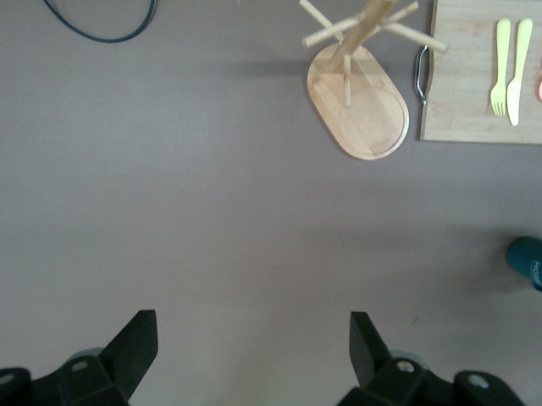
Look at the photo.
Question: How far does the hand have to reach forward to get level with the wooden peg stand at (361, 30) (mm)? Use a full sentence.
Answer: In the gripper's forward direction, the gap from the tips to the wooden peg stand measures 230 millimetres.

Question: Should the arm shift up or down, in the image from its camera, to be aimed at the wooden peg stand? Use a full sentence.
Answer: Judging by the wrist camera, the tool tip reaches alignment with the wooden peg stand by moving up.

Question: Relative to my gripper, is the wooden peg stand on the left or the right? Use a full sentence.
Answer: Measured against the claw, the wooden peg stand lies right.

